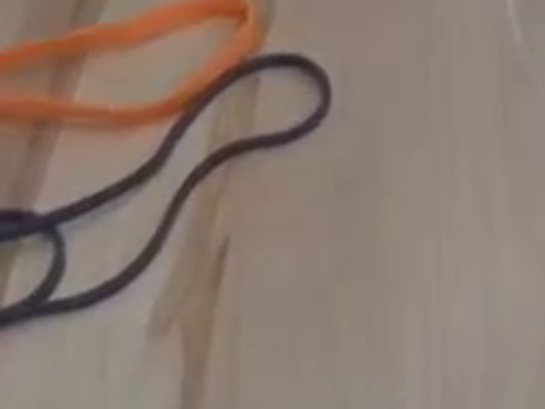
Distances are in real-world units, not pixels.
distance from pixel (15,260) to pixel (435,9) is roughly 13.1 cm
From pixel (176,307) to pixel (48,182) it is 5.0 cm.
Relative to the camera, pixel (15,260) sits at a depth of 21.9 cm.
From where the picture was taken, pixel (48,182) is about 23.3 cm away.
